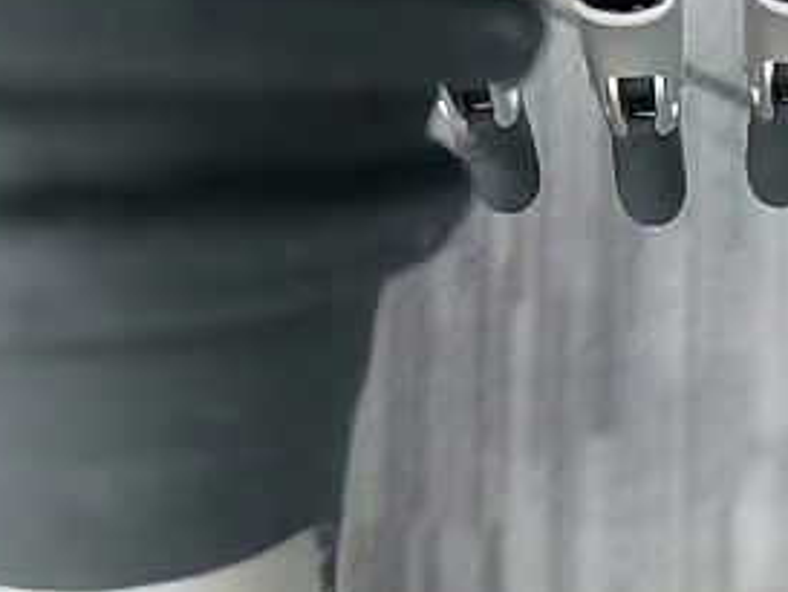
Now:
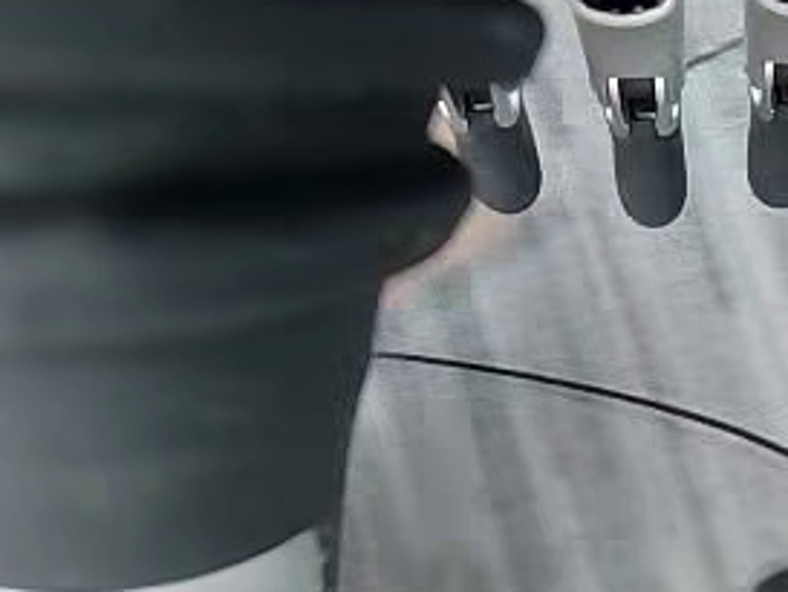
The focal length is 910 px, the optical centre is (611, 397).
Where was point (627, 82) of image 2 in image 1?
on the gripper
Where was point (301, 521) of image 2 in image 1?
on the gripper
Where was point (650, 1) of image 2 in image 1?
on the gripper
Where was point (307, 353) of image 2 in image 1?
on the gripper
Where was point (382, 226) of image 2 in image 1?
on the gripper
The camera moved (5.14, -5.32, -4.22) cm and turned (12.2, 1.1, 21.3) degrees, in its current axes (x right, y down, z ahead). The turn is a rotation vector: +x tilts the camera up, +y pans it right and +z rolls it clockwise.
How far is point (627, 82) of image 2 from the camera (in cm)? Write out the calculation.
Same point in image 1: it moves with the camera, so can't triangulate
Depth ≈ 14.9 cm
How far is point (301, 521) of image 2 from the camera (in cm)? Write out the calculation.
Same point in image 1: it moves with the camera, so can't triangulate
Depth ≈ 7.2 cm
